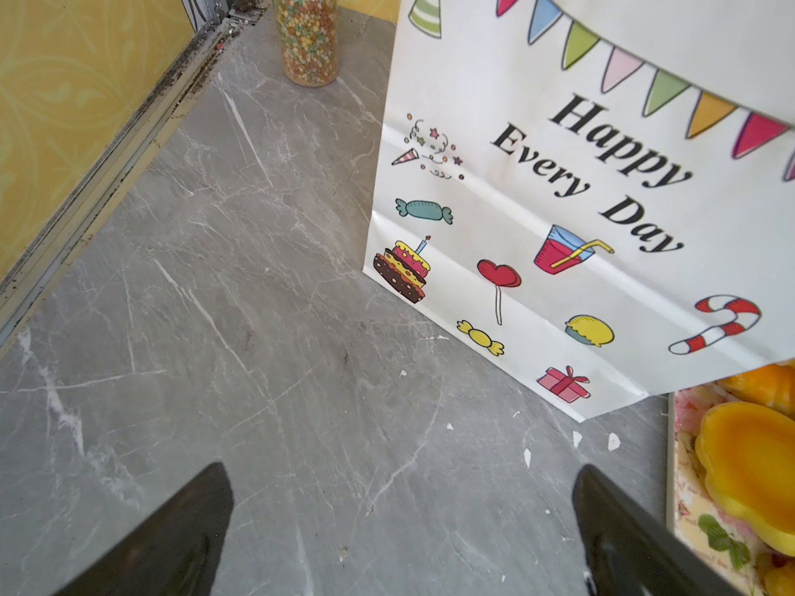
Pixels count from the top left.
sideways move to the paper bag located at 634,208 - Right 97 mm
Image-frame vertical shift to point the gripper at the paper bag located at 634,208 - Up
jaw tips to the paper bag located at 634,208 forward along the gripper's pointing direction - 77 mm
